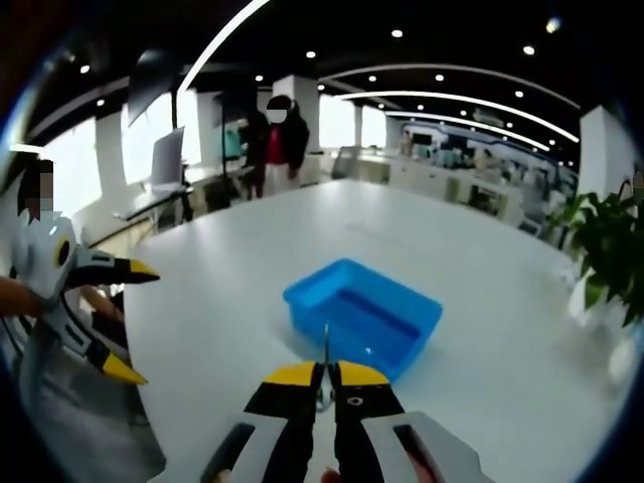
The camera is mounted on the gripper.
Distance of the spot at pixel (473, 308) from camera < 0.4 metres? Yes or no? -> Yes
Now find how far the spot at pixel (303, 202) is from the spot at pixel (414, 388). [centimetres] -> My estimate is 69.8 centimetres.
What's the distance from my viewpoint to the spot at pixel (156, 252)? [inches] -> The spot at pixel (156, 252) sits about 17.9 inches away.
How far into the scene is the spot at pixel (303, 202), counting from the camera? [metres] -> 0.770 metres or so.
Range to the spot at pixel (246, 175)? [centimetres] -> 204.3 centimetres, roughly.
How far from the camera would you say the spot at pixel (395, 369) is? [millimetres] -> Depth: 165 millimetres.
